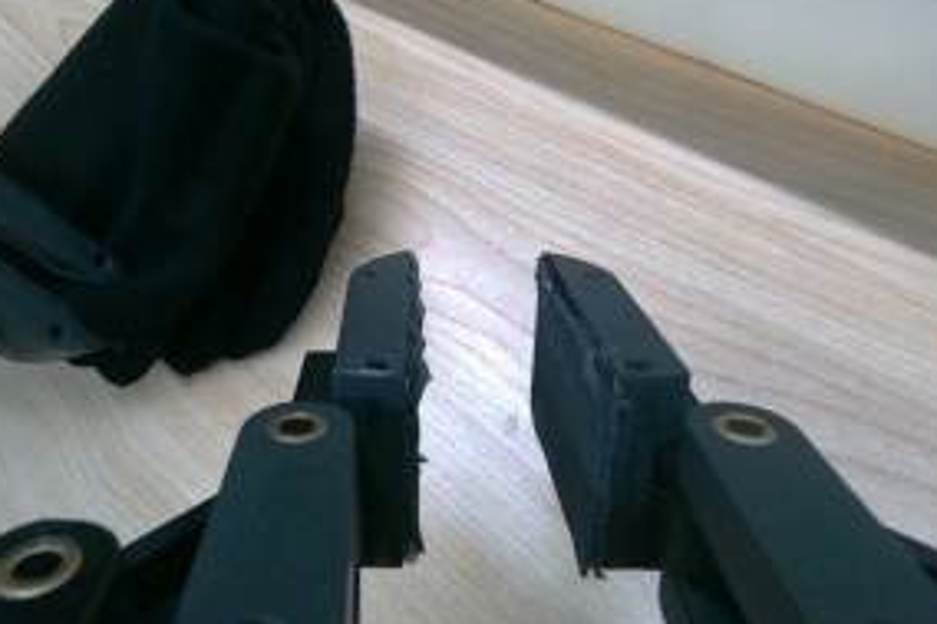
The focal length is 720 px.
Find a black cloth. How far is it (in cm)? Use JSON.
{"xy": [179, 137], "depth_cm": 13.9}
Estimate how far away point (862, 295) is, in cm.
13.9
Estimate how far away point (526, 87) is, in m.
0.187
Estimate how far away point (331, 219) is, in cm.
16.4
